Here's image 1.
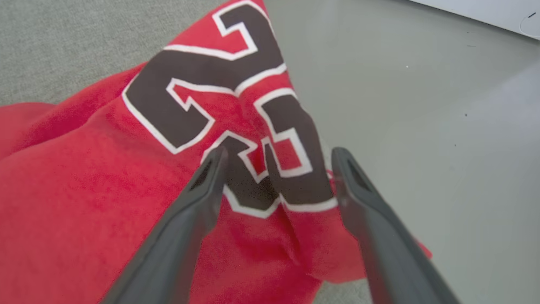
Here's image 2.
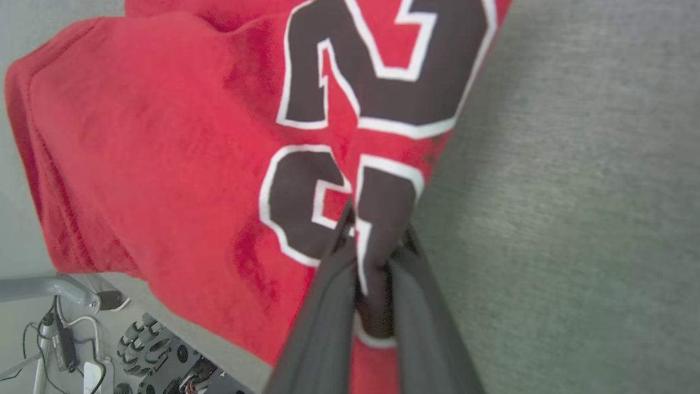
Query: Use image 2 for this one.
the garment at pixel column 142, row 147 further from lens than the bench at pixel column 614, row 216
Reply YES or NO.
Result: YES.
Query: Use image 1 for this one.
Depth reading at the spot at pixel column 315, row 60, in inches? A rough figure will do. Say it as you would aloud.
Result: Twenty inches.
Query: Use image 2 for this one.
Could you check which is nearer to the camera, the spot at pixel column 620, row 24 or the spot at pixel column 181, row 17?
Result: The spot at pixel column 620, row 24.
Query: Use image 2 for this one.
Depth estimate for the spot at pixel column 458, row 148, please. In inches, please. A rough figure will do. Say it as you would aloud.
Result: Four inches.
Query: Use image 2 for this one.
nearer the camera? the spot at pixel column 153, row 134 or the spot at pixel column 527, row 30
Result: The spot at pixel column 527, row 30.
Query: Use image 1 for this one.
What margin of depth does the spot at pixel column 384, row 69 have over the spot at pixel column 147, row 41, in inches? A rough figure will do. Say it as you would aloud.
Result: Fourteen inches.
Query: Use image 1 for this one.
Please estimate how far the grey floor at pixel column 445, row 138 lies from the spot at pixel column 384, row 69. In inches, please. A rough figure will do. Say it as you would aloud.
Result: Seven inches.
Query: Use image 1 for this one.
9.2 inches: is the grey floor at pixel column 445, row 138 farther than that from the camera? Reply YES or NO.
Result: YES.
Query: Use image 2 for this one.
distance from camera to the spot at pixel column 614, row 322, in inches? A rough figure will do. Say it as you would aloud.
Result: Four inches.
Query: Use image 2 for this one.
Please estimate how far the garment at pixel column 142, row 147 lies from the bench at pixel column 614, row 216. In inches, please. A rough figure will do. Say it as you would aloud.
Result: Seven inches.
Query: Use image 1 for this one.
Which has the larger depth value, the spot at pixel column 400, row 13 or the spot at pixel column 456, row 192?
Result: The spot at pixel column 400, row 13.
